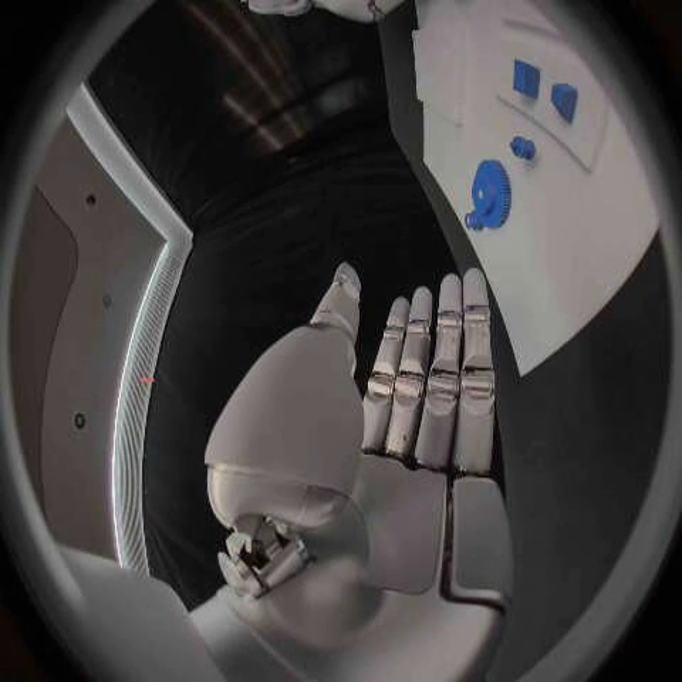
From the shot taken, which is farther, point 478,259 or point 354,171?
point 354,171

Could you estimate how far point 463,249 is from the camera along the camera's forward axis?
0.850 ft

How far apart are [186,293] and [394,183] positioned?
1602mm

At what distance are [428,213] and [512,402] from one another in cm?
85.7

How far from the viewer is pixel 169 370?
1.000m

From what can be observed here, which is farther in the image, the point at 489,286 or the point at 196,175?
the point at 196,175

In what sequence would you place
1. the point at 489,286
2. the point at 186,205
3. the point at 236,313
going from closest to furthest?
1. the point at 489,286
2. the point at 236,313
3. the point at 186,205

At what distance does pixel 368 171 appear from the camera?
3.319ft

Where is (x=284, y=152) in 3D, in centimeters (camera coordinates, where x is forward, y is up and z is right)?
(110.6, 110.8, -42.7)

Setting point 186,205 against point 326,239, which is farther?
point 186,205

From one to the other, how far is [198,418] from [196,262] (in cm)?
111.9

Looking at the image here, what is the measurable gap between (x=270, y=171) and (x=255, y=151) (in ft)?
0.587

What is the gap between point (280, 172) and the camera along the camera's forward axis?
1213mm

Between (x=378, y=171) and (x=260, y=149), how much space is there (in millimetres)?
871

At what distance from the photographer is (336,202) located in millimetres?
988

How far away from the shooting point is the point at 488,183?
0.138 metres

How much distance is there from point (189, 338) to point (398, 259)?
4.211 feet

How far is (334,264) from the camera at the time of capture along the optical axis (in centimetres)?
82.2

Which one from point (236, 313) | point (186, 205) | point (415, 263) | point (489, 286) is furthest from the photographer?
point (186, 205)

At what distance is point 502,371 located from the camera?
0.645ft

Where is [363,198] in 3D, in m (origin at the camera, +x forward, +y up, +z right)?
(0.940, 0.633, 0.107)

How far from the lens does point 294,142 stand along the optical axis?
41.60 inches

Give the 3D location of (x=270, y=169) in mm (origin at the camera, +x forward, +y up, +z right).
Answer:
(1193, 1064, -560)
